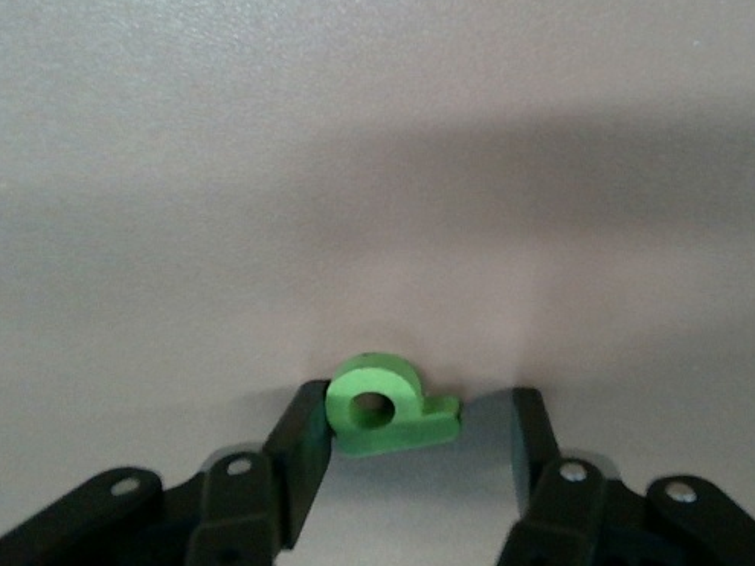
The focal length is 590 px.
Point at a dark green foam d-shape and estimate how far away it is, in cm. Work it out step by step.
Pixel: (377, 408)
Endpoints: (385, 354), (399, 449)
Size in pixels = √((399 − 385)² + (449 − 354)²) = 96 px
Real size ≈ 2.4 cm
Distance from the camera = focal length × real size / size in pixels = 590 × 2.4 / 96 = 14.8 cm
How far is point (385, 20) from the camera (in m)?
0.133
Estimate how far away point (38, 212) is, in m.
0.145
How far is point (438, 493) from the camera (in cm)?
16.1
